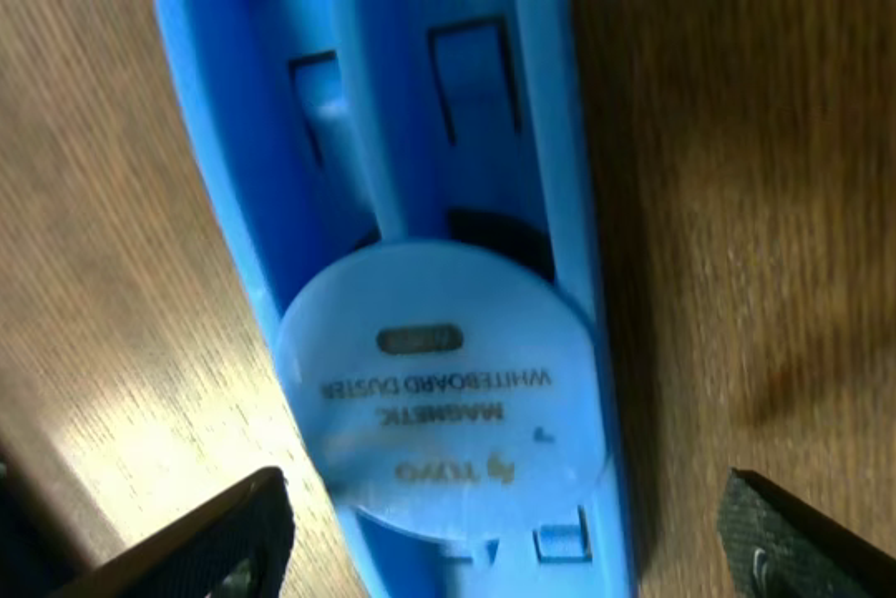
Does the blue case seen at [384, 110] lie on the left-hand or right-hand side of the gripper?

Left, as far as I can tell.

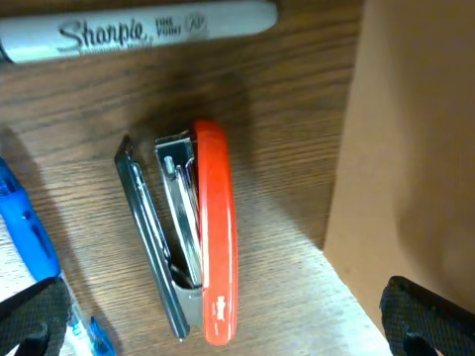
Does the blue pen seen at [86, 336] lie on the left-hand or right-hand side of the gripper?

Left, as far as I can tell.

